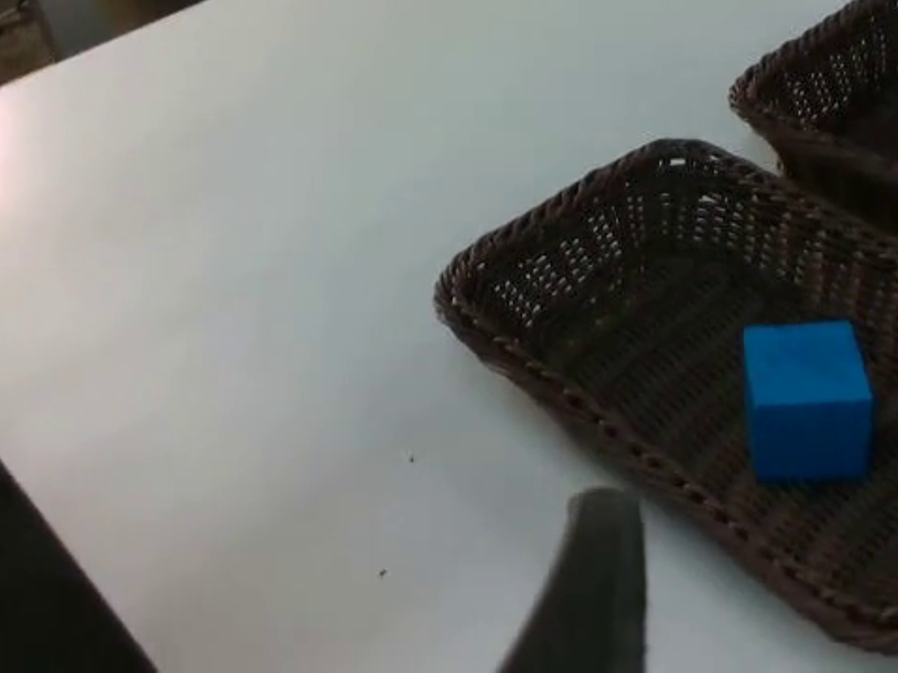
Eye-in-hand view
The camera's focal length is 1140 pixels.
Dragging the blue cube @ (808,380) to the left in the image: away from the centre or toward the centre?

toward the centre

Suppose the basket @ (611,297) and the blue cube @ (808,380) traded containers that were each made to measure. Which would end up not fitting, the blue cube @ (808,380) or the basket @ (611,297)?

the basket

